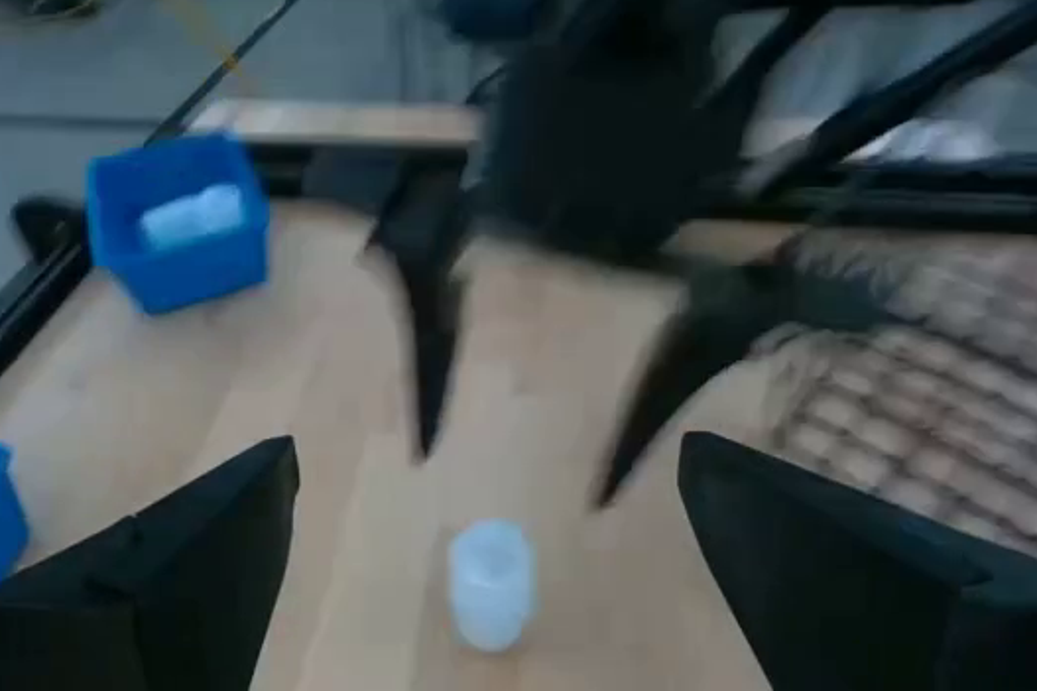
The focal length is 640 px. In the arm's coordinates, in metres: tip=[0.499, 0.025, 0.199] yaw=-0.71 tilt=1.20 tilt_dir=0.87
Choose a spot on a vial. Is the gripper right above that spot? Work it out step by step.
Vial: at (487, 581)
Spot straight below the gripper: below the picture
Gap right in the picture ≈ 0.005 m
Gap up in the picture ≈ 0.049 m
Picture right, in the arm's axes = (cos(yaw), sin(yaw)) = (cos(-0.71), sin(-0.71)) = (0.758, -0.652)
Picture up, in the arm's axes = (-sin(yaw), cos(yaw)) = (0.652, 0.758)
Move = gap right * picture right + gap up * picture up = 0.005 * (0.758, -0.652) + 0.049 * (0.652, 0.758) = (0.036, 0.034) m
Target = tip + move = (0.499, 0.025) + (0.036, 0.034) = (0.535, 0.059) m
Distance to move = sqrt(0.036^2 + 0.034^2) = 0.050 m
Lined up (within 0.02 m)? 0.050 >= 0.02, so no
